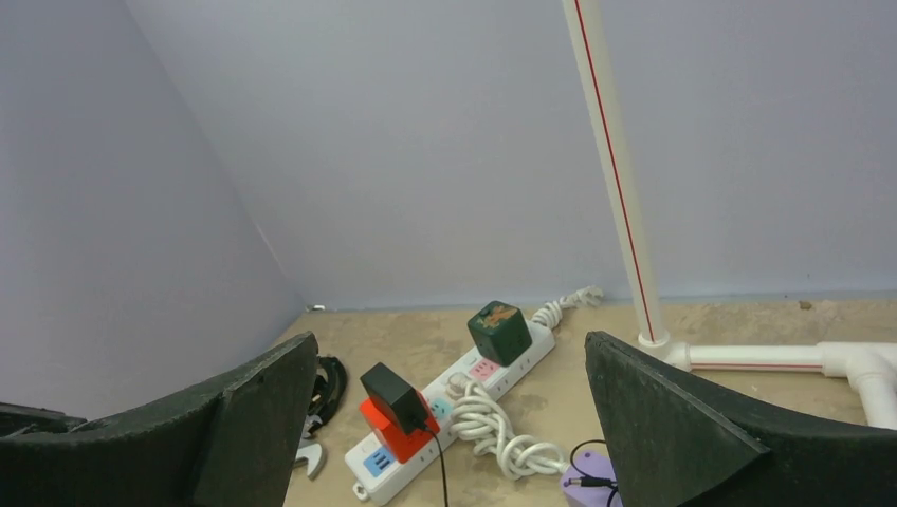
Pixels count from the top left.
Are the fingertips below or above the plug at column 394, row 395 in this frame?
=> In the frame, the fingertips are above the plug at column 394, row 395.
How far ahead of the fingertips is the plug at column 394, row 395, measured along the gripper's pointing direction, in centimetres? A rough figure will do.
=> Close to 13 cm.
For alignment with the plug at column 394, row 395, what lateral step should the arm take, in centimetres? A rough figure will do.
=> Should be 6 cm left.
